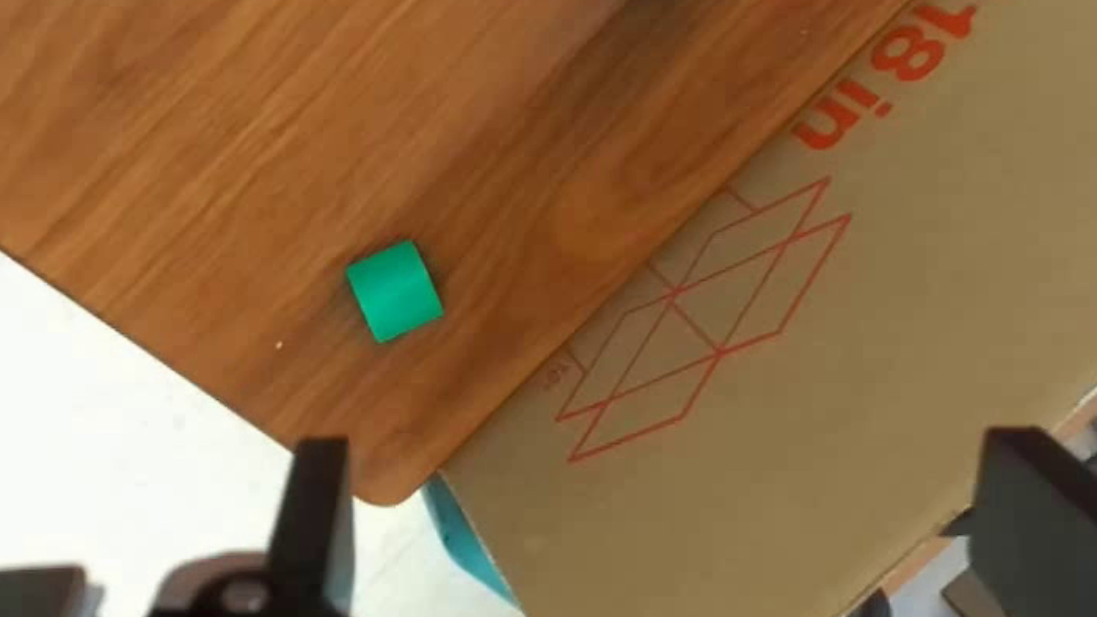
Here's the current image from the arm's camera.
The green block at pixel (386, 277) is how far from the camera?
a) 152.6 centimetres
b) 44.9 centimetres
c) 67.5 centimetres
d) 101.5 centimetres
b)
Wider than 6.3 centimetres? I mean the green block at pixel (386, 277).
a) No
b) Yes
a)
